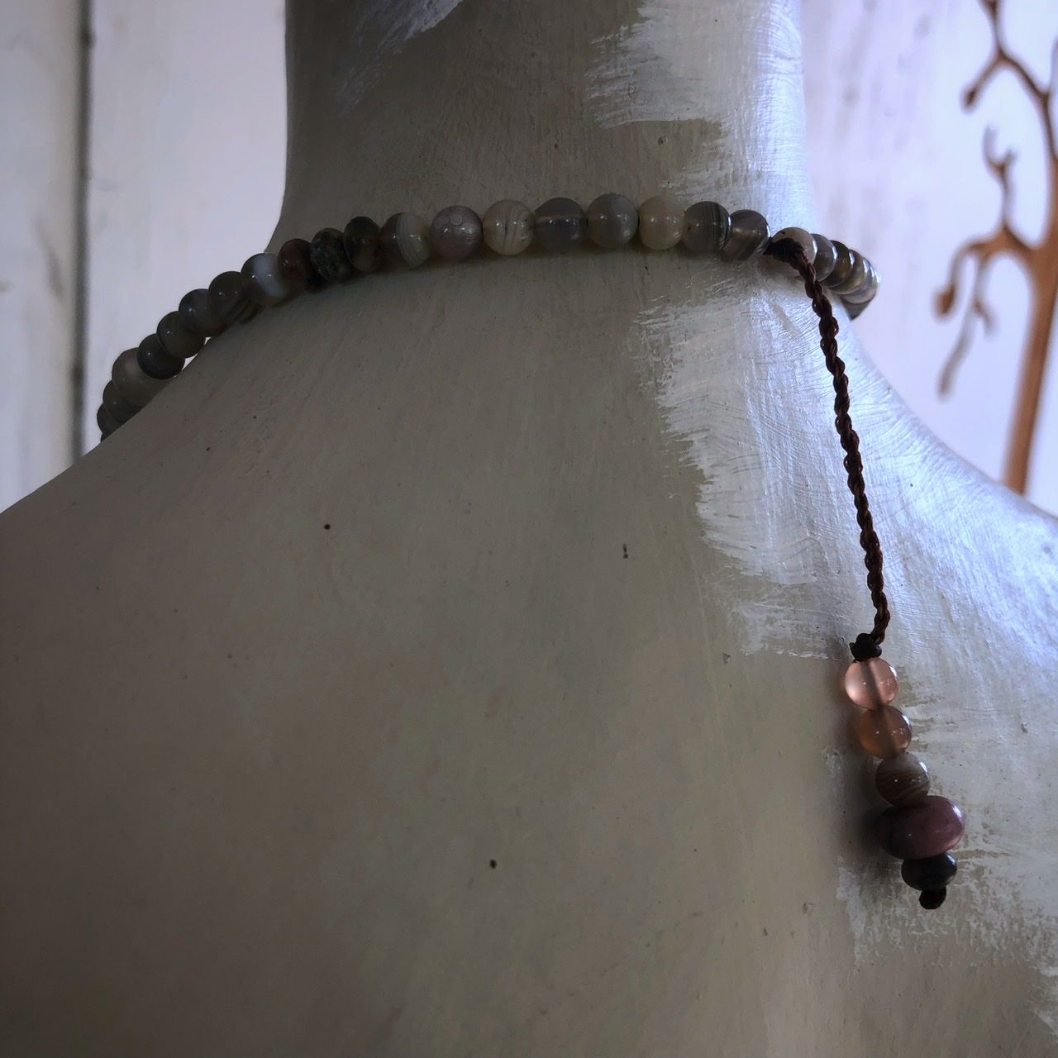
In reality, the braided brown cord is 0.2 cm wide.
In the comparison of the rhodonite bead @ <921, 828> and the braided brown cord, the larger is the braided brown cord.
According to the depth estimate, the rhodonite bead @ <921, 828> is 24.1 cm from the camera.
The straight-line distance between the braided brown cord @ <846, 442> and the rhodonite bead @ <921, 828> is 6.4 cm.
